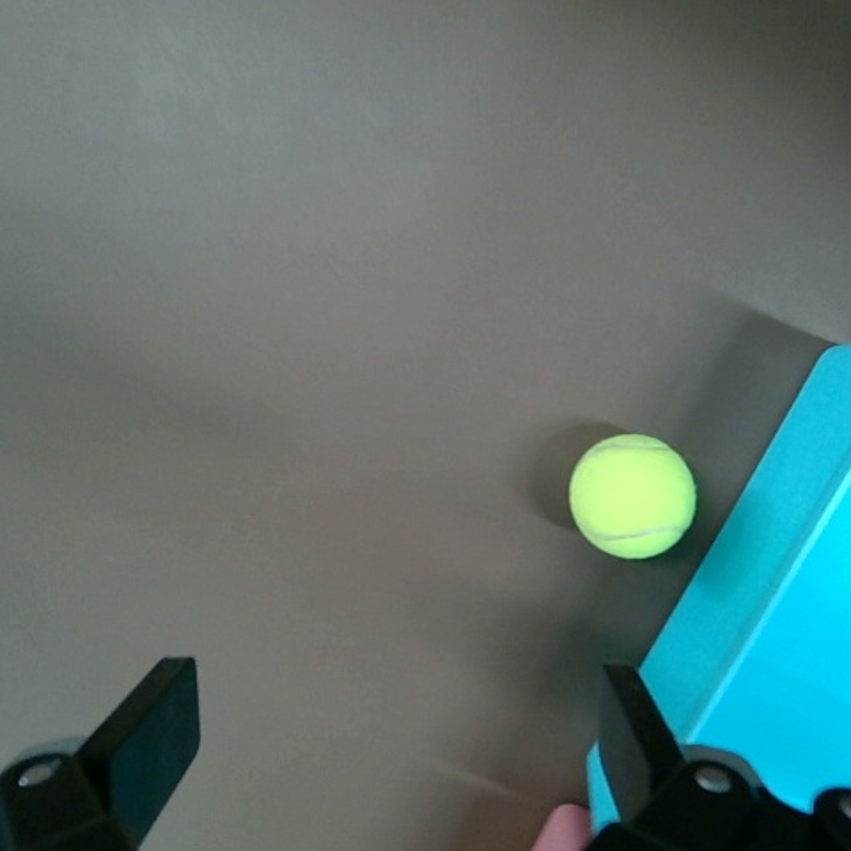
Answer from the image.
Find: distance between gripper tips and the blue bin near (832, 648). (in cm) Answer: 36.5
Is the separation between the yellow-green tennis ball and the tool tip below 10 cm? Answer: no
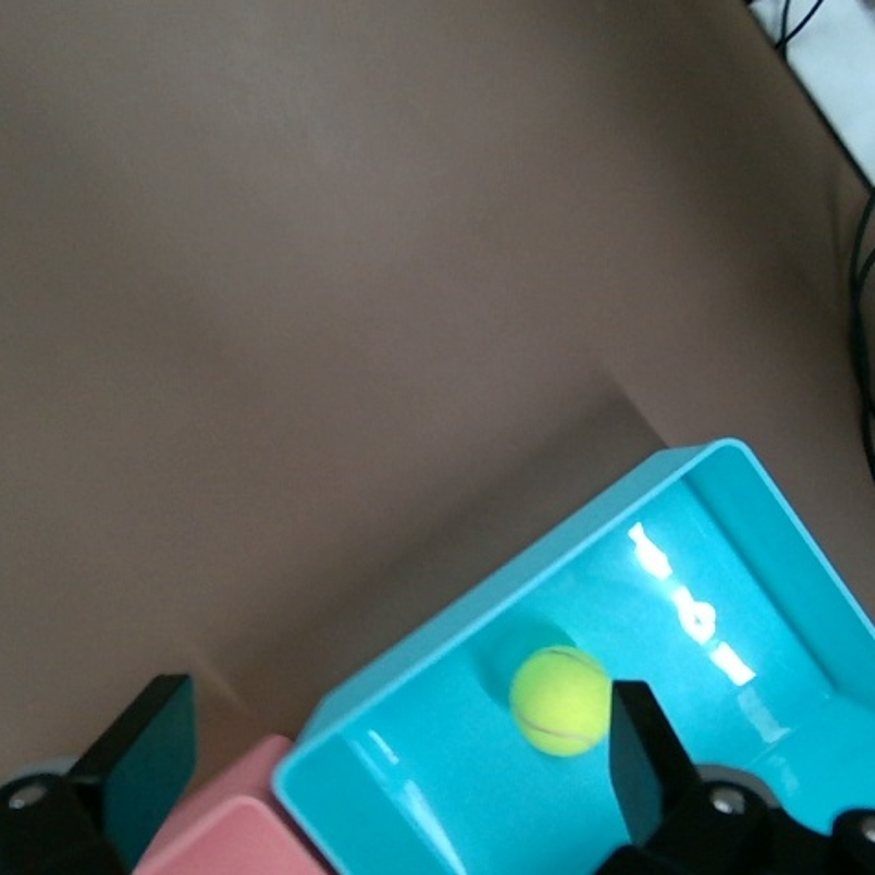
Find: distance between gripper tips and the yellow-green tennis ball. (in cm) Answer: 28.5
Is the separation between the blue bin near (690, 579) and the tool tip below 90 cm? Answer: yes
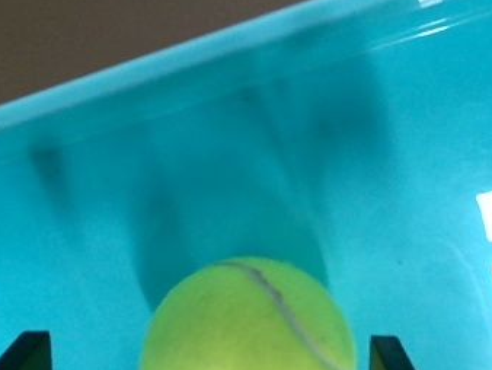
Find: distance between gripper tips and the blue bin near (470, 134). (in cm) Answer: 10.2
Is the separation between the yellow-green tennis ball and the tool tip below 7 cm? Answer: yes
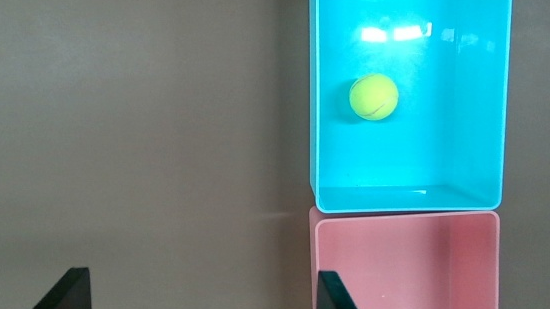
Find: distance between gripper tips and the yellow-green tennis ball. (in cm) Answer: 42.4
